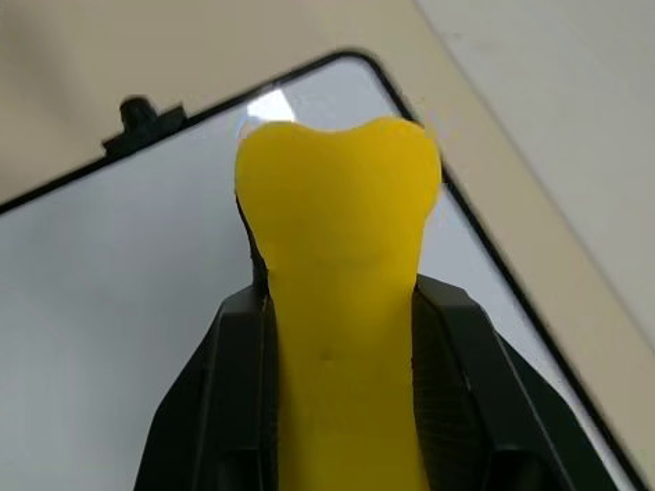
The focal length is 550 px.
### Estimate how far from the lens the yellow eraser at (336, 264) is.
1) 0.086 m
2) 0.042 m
1)

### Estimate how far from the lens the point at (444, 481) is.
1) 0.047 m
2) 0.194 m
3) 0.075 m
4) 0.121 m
3)

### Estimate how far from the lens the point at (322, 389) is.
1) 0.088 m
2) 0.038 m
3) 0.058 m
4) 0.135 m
1)

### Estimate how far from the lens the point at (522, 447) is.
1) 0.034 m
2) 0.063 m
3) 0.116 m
2)

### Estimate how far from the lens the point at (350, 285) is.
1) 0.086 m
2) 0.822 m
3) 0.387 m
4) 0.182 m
1)

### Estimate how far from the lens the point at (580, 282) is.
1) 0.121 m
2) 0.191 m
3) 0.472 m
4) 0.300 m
2)

